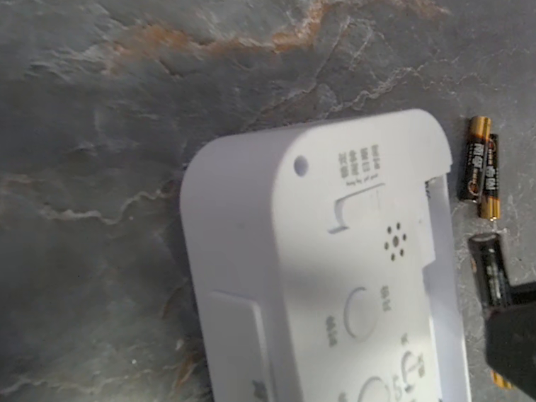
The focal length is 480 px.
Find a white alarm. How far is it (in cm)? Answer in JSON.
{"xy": [314, 211], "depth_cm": 10.8}
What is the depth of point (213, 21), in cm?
14.5
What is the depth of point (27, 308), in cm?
11.0
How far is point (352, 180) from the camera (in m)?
0.12
